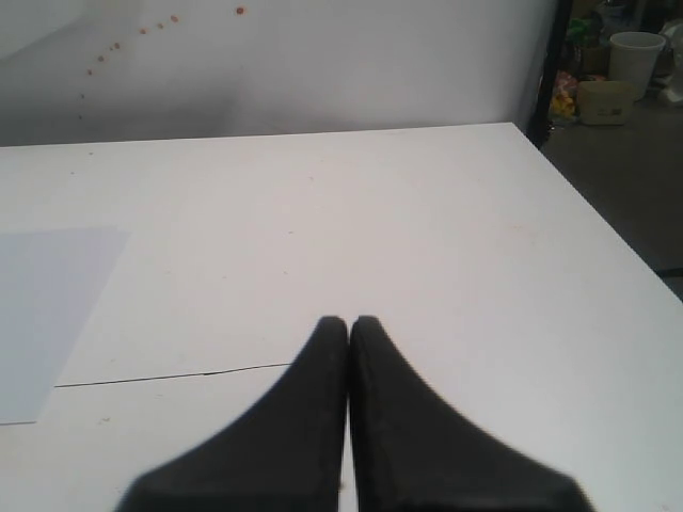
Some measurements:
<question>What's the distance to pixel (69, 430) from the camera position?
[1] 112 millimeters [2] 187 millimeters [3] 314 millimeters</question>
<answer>3</answer>
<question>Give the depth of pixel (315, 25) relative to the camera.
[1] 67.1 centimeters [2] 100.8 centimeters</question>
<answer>1</answer>
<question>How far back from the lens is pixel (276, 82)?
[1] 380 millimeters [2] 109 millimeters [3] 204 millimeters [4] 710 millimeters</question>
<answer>4</answer>
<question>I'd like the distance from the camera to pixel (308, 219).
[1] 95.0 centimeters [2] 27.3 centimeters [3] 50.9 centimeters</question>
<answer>3</answer>
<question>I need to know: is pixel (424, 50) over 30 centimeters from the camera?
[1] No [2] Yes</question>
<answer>2</answer>
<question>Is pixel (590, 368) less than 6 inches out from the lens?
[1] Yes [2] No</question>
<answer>2</answer>
